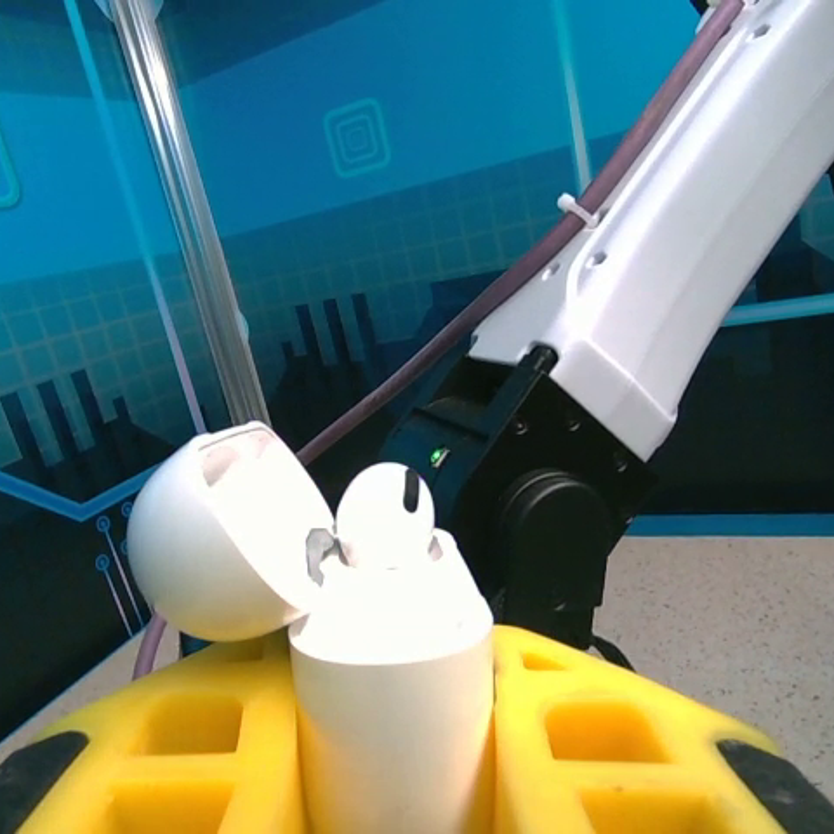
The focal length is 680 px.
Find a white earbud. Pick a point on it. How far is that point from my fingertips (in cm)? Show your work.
Where the fingertips would meet: pixel (400, 664), depth ≈ 9.3 cm
White earbud: pixel (384, 513), depth ≈ 7.3 cm
Forward = object depth − fingertip depth = 7.3 − 9.3 = -2.0 cm
Right of the fingertips ≈ -0.2 cm
Down from the fingertips ≈ -2.4 cm
Total distance = √(forward² + right² + down²) = √((-2.0)² + (-0.2)² + (-2.4)²) = 3.1 cm
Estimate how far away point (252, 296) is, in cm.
90.9
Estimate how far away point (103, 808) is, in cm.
5.5
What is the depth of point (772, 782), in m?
0.06
